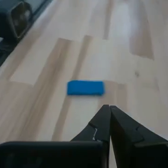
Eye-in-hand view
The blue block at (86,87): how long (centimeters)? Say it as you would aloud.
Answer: five centimetres
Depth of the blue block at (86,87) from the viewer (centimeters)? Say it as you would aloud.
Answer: twenty centimetres
